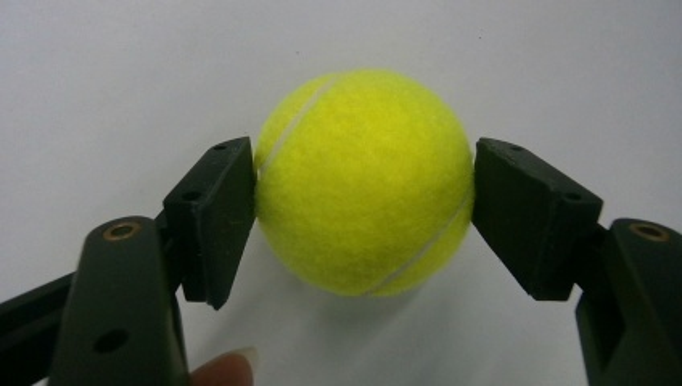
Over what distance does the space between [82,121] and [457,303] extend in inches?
6.47

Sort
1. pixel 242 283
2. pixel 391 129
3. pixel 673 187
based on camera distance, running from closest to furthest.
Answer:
pixel 391 129 → pixel 242 283 → pixel 673 187

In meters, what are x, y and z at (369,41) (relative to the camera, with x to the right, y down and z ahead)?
(0.013, -0.069, 0.159)

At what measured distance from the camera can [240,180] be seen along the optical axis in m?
0.09

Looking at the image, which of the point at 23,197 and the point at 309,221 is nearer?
the point at 309,221

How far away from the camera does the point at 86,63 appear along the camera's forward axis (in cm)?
14.5

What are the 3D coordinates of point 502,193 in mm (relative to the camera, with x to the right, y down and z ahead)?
(41, 0, 88)

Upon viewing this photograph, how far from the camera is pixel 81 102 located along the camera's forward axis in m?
0.14

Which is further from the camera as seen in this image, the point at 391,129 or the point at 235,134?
the point at 235,134

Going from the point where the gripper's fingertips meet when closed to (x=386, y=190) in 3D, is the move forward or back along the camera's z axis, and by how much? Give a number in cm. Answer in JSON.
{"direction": "back", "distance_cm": 3.2}

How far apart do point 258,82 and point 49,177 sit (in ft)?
0.29

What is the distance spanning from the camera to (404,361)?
12.6 cm

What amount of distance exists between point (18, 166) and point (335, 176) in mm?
135

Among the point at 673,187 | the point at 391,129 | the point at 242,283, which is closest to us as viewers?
the point at 391,129

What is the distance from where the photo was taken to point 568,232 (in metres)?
0.07

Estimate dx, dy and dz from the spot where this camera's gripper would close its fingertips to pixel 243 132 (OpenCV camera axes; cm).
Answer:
(-4.5, -2.0, 3.5)

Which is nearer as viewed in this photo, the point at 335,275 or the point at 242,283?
the point at 335,275

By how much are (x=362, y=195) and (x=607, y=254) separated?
0.05 metres

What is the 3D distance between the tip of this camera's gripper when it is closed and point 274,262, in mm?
49

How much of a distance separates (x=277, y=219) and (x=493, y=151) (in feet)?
0.19

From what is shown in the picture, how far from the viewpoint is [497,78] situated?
0.16 metres

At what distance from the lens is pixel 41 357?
6.0 centimetres

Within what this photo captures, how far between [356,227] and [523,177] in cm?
4.0

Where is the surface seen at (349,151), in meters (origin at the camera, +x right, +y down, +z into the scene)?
(0.002, -0.009, 0.076)

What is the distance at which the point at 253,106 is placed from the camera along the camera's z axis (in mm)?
146

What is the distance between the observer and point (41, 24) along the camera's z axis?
0.485 ft

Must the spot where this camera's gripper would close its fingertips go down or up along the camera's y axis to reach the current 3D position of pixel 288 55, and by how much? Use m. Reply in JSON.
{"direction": "up", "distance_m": 0.056}
